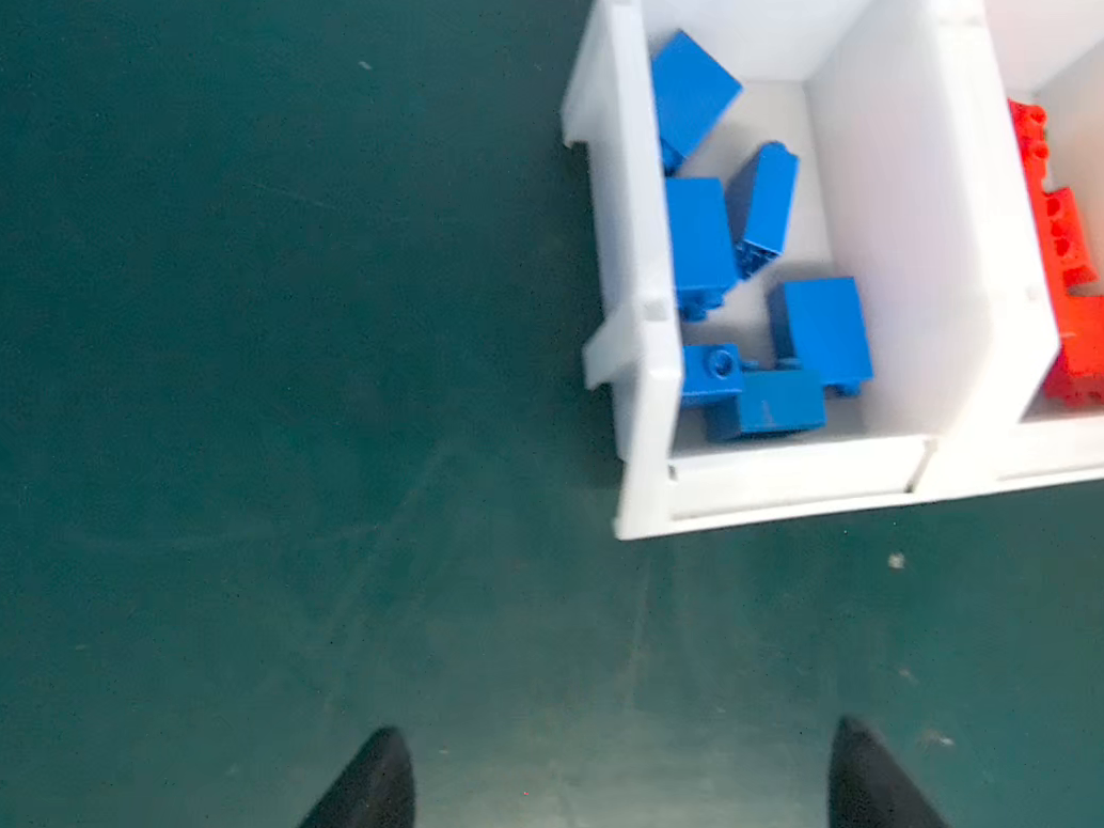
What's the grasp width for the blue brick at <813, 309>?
About 36 mm.

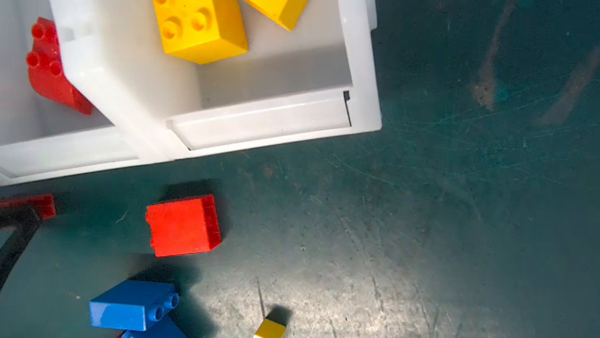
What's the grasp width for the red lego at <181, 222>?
About 42 mm.

